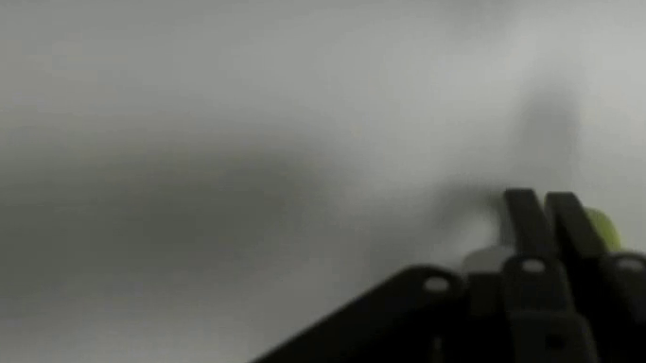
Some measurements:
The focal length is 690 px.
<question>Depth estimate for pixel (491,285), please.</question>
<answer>128 mm</answer>
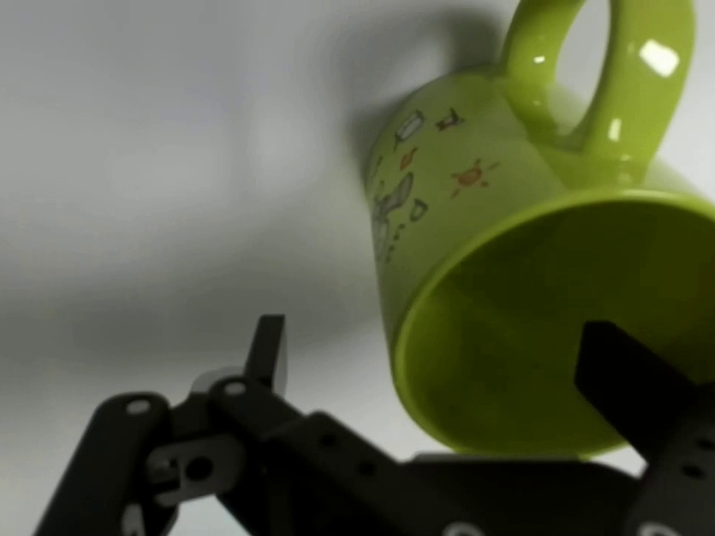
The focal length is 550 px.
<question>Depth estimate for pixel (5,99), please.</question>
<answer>186 mm</answer>
